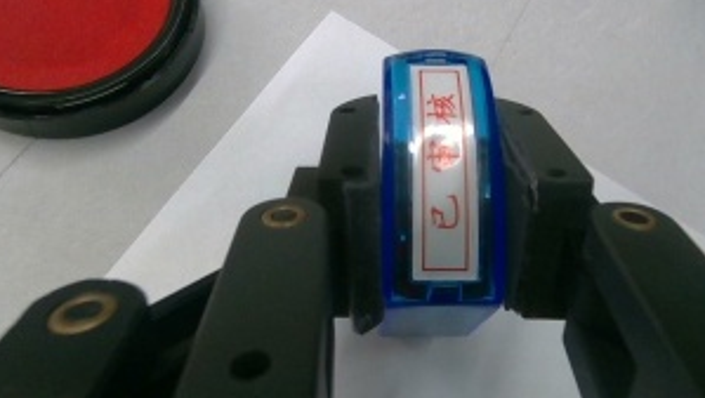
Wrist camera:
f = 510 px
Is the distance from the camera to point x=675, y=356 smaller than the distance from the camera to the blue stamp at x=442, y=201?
Yes.
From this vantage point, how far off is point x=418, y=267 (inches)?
The camera is 3.7 in from point x=418, y=267.
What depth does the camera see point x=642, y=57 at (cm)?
About 16.0 cm from the camera.
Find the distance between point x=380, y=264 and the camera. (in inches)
Around 3.6 in.
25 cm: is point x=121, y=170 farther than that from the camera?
No.
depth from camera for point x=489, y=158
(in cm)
Estimated at 9.5 cm.
